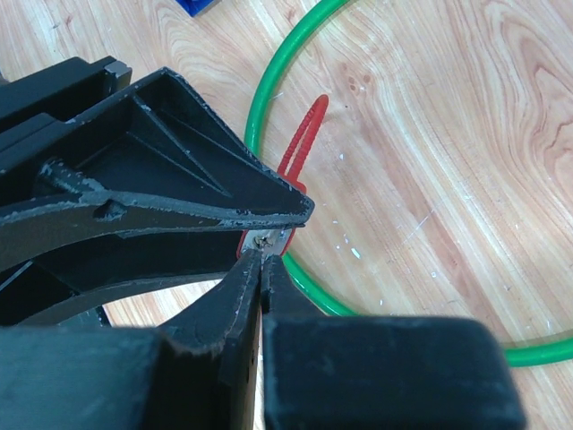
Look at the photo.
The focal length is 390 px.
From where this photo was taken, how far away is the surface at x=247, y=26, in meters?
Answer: 0.299 meters.
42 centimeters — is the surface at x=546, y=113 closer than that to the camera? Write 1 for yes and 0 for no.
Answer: 1
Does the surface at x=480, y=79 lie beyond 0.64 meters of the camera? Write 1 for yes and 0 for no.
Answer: 0
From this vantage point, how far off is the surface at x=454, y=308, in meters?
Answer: 0.261 meters.
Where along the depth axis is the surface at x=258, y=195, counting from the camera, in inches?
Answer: 5.8 inches.
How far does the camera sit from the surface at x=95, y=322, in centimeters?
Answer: 32.8 centimeters.
